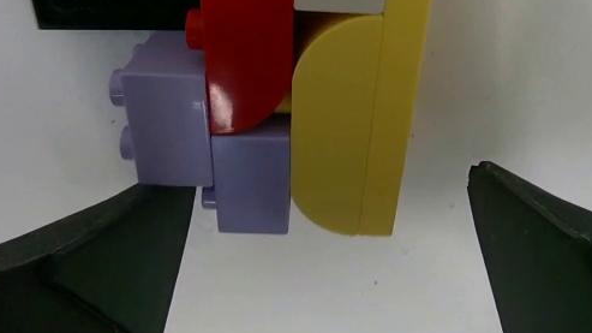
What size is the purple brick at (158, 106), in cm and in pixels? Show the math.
Actual span ≈ 3.9 cm
Edge pixels: (153, 35), (165, 184)
Span in pixels = √((165 − 153)² + (184 − 35)²) = 149 px
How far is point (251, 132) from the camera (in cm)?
11.6
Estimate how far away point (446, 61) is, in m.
0.139
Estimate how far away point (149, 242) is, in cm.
11.4
